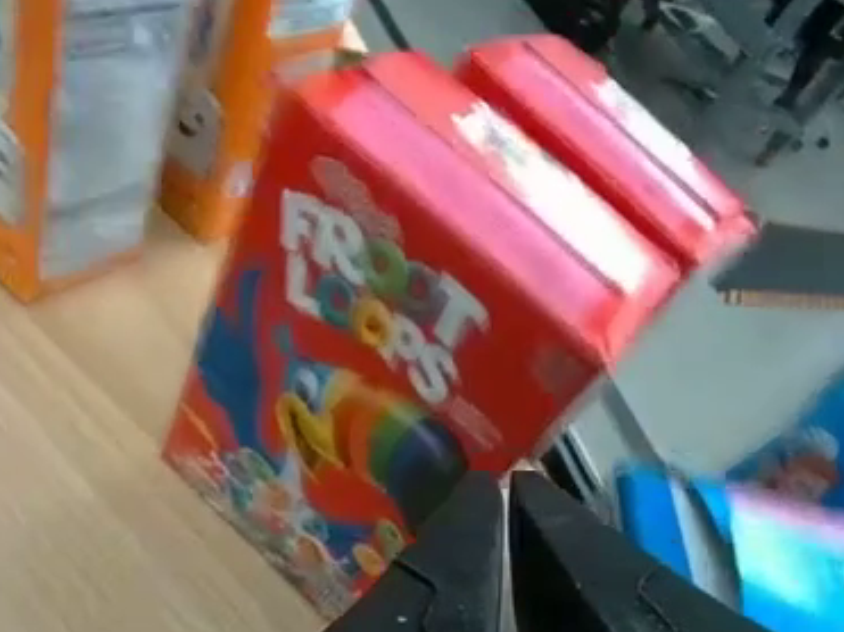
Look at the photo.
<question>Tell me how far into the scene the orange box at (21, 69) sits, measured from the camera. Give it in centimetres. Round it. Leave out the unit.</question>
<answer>17</answer>
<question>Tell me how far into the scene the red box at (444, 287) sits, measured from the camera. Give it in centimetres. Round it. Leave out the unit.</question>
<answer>13</answer>
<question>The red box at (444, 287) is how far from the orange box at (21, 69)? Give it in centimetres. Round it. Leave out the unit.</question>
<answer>12</answer>
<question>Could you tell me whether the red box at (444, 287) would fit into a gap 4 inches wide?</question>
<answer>Yes</answer>
